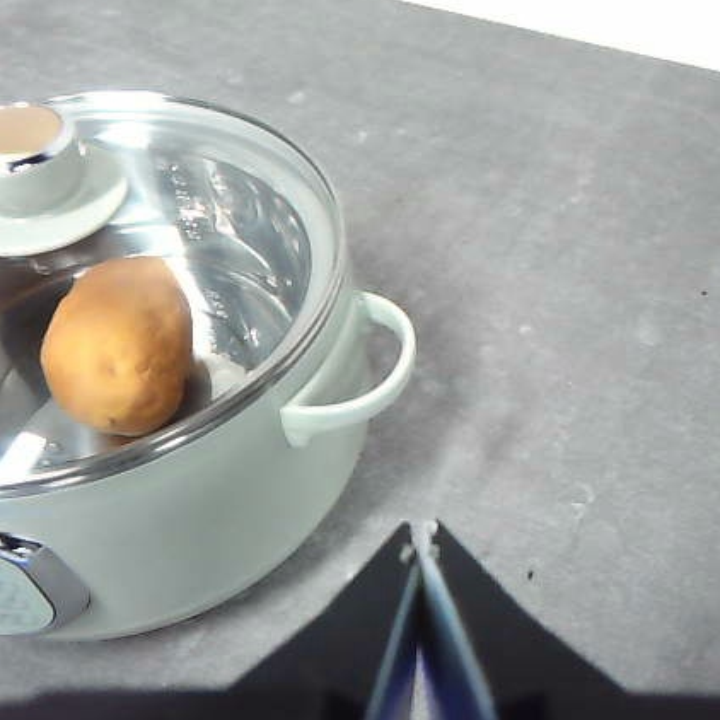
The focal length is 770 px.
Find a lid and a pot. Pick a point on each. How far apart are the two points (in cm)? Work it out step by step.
Lid: pixel (224, 198), depth ≈ 39.0 cm
Pot: pixel (19, 522), depth ≈ 26.3 cm
Offset in the image plane ≈ 14.7 cm
Depth offset = 39.0 - 26.3 = 12.7 cm
Total distance = √(offset in the image plane² + depth offset²) = √(14.7² + 12.7²) = 19.4 cm
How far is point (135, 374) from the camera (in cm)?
34.0
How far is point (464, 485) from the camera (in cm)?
41.5
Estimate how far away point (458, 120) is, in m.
0.64
